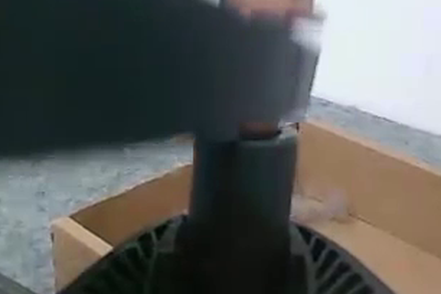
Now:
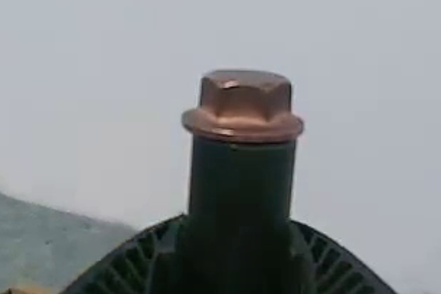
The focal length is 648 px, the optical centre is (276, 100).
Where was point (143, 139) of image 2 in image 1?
[378, 18]
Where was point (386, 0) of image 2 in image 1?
out of view
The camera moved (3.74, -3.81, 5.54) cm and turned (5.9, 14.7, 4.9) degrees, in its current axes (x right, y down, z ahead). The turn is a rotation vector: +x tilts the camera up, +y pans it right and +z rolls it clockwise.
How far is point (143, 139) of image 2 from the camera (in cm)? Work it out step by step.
In image 1: (378, 18)
Lens distortion: small
Corrected for the turn = (378, 18) rotated by (-5.9, -14.7, -4.9) degrees = (206, 85)
Disparity in x = 206 - 143 = 63 px
Pixels from centre = 206 - 276 = -70 px
Depth = (focal length × move right - pixels from centre × move ahead) / disparity = (648 × 3.74 - (-70) × 5.54) / 63 = (2423.52 - (-387.8)) / 63 = 2811.32 / 63 = 44.6 cm
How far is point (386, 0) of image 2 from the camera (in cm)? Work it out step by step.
In image 1: out of view, so can't triangulate
Depth by eye ≈ 39.1 cm
